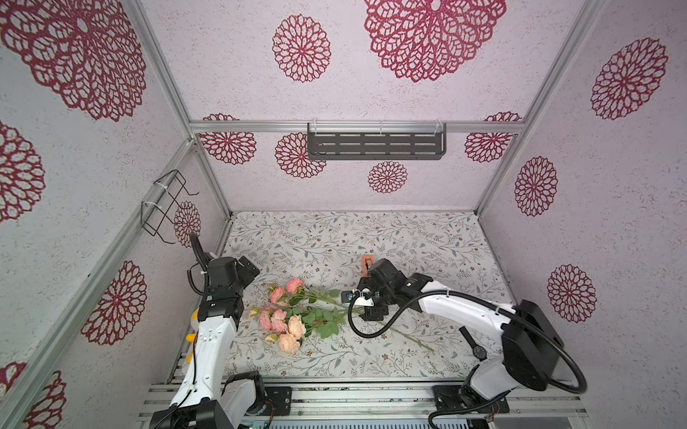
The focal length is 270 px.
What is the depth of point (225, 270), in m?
0.603
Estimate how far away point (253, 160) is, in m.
1.069
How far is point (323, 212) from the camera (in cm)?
124.0
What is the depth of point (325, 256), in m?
1.083
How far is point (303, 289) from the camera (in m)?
0.964
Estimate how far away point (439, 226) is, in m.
1.189
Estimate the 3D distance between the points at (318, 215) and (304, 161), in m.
0.260
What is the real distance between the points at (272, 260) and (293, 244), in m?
0.112
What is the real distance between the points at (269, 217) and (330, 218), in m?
0.278
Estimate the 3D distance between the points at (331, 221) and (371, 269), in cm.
56.5
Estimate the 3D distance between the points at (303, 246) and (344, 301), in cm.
45.1
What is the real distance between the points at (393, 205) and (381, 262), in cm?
64.5
